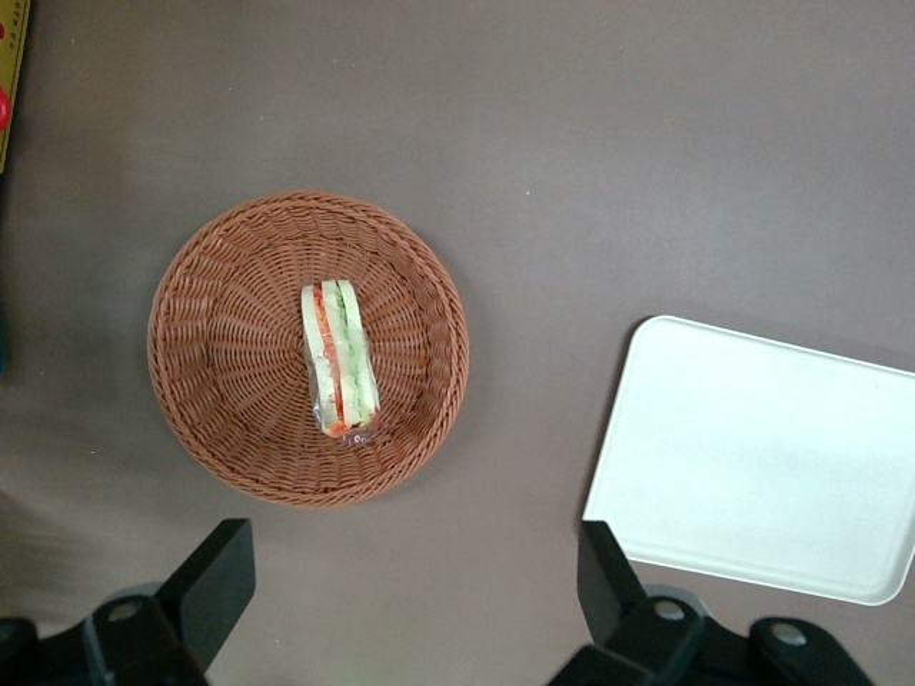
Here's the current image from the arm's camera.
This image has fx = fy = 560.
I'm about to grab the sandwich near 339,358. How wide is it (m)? about 0.051 m
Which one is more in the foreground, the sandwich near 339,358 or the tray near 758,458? the sandwich
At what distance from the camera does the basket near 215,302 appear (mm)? about 539 mm
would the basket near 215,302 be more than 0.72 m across no
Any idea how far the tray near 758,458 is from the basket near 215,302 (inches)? about 23.1 in
